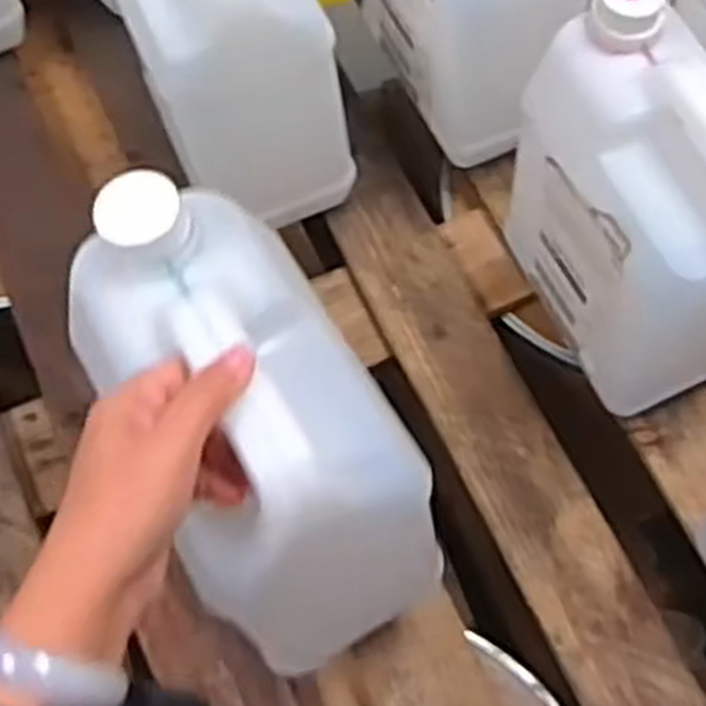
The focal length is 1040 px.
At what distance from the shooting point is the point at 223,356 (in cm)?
45.4

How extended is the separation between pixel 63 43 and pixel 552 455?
62.0 centimetres

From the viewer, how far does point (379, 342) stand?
86.4 centimetres

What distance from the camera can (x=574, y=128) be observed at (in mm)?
636

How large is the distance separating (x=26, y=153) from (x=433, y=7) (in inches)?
16.64

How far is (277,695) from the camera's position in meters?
0.75

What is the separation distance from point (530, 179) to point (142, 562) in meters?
0.42

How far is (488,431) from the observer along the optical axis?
2.655 ft

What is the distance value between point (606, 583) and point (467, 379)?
0.622ft

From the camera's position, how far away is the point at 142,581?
438mm

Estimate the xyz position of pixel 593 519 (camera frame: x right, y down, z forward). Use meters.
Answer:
(0.181, 0.125, 0.776)

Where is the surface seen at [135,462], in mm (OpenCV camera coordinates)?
(-85, 43, 433)

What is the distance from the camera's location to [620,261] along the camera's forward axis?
63.7 cm

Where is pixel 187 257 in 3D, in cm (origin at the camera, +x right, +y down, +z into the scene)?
(-7.9, -4.7, 52.0)

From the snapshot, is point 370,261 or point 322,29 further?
point 370,261

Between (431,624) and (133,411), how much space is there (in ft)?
1.22

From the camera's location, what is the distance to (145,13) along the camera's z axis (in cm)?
70.7

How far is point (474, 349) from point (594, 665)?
0.26 metres

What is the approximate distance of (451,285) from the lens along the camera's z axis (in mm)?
864
